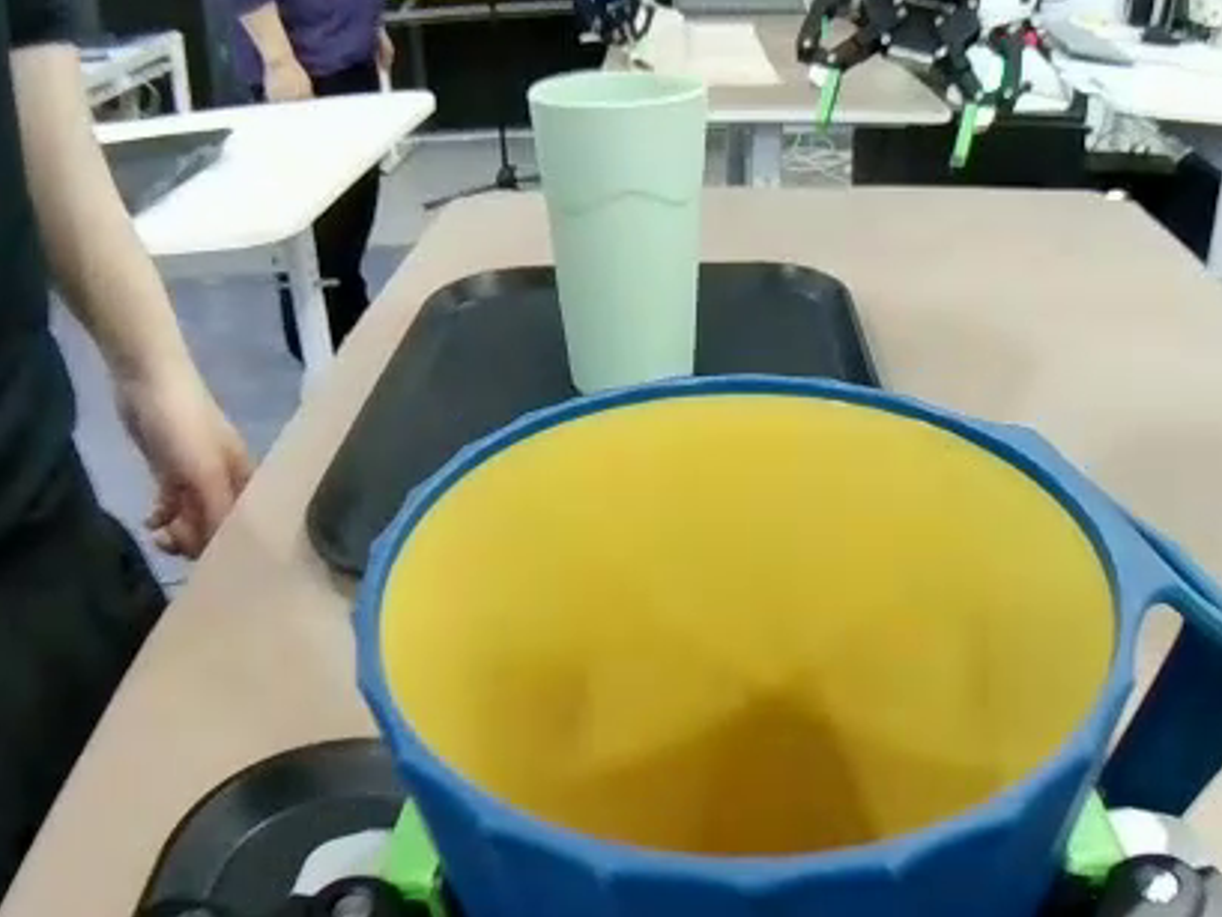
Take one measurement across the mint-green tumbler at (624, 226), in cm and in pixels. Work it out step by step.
Physical span ≈ 7.0 cm
Edge pixels: (555, 237), (697, 216)
Span in pixels = √((697 − 555)² + (237 − 216)²) = 144 px
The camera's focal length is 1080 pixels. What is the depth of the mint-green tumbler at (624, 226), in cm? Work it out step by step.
Distance = focal length × physical span / span in pixels = 1080 × 7.0 / 144 = 52.5 cm
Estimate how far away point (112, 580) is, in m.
0.44
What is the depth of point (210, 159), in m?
1.04
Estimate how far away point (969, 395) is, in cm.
56.8
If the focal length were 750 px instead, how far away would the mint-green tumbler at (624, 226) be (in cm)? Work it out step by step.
Distance = focal length × physical span / span in pixels = 750 × 7.0 / 144 = 36.5 cm
